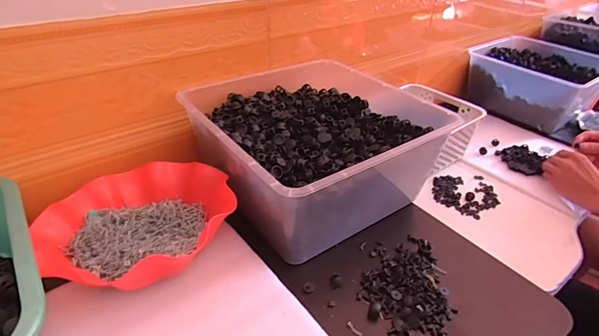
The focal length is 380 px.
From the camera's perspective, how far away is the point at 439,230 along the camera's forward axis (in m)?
0.537

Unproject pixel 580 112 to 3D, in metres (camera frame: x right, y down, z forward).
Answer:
(0.814, -0.160, 1.090)

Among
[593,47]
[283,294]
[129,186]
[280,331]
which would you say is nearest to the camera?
[280,331]

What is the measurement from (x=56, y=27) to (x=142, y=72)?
0.110 metres

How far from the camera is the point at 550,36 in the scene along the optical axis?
4.257 feet

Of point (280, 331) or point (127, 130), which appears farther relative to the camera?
point (127, 130)

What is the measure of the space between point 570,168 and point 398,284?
21.39 inches

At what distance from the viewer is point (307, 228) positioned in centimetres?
42.7

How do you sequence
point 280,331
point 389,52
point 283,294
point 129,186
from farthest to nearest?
point 389,52, point 129,186, point 283,294, point 280,331

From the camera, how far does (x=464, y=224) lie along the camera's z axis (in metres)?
0.718

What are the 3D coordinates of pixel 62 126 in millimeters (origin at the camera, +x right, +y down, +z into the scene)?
(-306, -54, 485)

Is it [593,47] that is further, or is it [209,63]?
[593,47]

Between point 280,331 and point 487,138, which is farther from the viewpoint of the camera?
point 487,138

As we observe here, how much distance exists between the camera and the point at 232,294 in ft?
1.391

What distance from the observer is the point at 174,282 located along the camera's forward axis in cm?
43.5

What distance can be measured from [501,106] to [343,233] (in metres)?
0.811

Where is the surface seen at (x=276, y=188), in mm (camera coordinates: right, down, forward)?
(-23, 21, 375)

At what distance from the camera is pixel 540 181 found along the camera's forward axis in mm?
817

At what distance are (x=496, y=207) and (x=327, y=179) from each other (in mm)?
523

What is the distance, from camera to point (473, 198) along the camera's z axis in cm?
76.8

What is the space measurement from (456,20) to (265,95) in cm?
112.2

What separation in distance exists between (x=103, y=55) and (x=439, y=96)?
0.736 meters

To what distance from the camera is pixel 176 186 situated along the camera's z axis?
0.539m
